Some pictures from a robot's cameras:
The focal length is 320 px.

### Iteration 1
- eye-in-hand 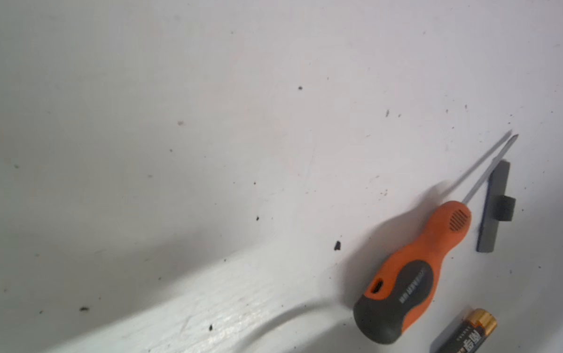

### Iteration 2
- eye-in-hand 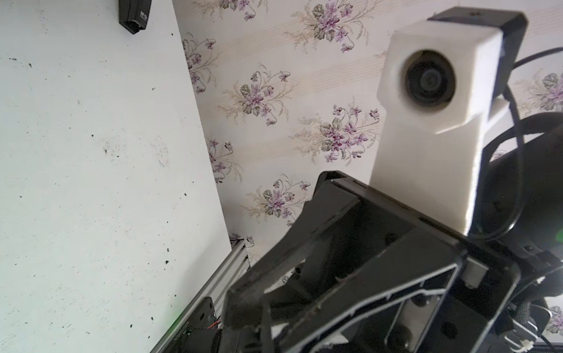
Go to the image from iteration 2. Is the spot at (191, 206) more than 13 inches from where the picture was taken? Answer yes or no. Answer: yes

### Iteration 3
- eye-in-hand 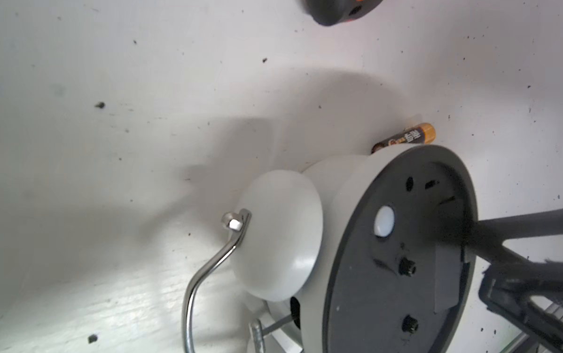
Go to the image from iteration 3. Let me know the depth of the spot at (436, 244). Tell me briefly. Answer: 6.0 inches, roughly.
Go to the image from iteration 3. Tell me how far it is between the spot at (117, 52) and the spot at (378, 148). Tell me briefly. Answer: About 5.8 inches.
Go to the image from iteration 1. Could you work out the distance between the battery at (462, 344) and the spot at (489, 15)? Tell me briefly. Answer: approx 7.1 inches
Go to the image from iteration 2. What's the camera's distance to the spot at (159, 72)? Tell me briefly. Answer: Approximately 22.3 inches.
